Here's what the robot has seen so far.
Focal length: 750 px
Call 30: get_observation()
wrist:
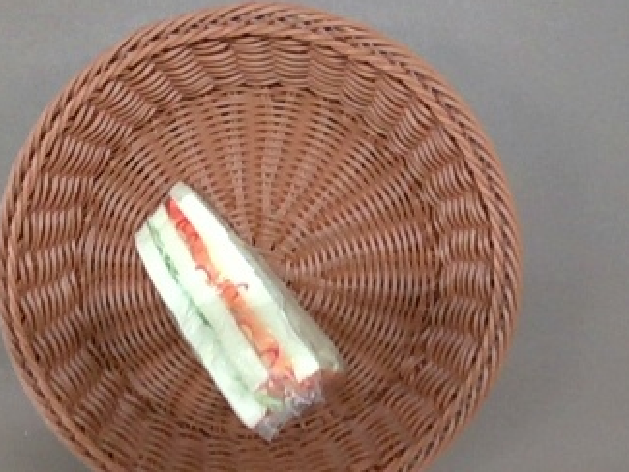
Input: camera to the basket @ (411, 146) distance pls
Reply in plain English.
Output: That's 44.2 cm.
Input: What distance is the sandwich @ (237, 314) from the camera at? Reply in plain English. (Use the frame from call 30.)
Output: 37.1 cm from the camera.
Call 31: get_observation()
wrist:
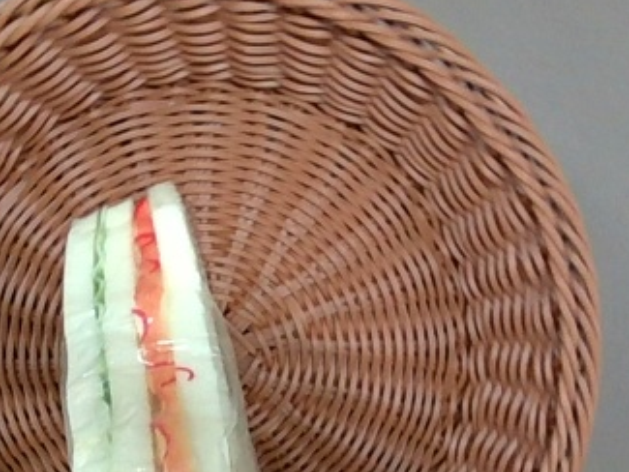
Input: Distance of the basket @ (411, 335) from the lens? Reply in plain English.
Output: The depth is 31.5 cm.
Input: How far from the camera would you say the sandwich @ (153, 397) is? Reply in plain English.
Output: 22.6 cm from the camera.
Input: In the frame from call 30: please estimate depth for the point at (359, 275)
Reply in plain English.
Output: About 45.7 cm from the camera.
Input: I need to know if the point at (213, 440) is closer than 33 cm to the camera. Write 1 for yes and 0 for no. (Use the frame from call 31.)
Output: 1
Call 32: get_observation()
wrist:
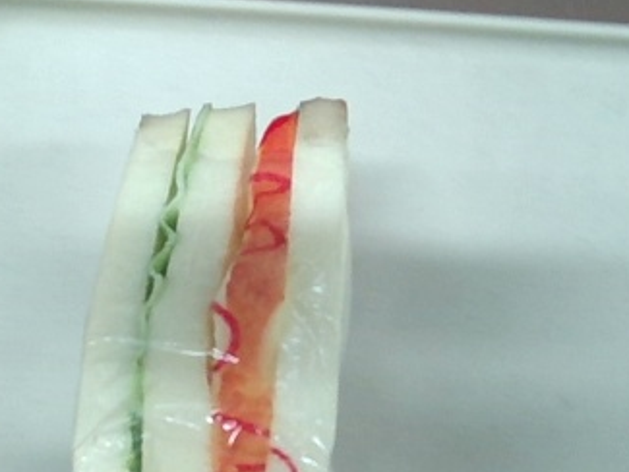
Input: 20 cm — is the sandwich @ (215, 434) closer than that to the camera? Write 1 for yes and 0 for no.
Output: 1
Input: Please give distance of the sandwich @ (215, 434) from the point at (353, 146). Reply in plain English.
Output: ~15.4 cm
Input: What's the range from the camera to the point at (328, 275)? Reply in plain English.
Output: I'd say 13.4 cm.
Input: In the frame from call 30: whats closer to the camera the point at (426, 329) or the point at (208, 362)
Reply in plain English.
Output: It looks like the point at (208, 362) is nearer.
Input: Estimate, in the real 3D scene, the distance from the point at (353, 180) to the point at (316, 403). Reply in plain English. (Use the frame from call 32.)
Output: Best guess: 14.2 cm.
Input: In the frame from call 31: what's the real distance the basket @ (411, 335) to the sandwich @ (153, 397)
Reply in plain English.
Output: Best guess: 12.7 cm.
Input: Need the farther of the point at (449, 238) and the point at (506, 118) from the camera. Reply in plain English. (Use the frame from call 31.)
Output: Farther: the point at (449, 238)
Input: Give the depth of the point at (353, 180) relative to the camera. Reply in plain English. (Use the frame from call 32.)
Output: About 25.7 cm.
